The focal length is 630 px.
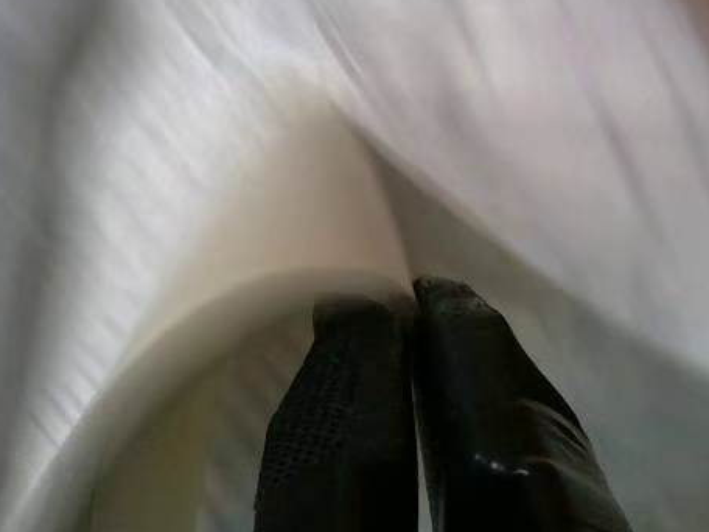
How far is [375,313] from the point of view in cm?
7.9

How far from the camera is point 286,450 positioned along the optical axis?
0.204 feet

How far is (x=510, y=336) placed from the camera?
0.07m

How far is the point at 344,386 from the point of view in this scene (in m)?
0.07

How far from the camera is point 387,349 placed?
7.2 centimetres

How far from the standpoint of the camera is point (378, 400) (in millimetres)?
65
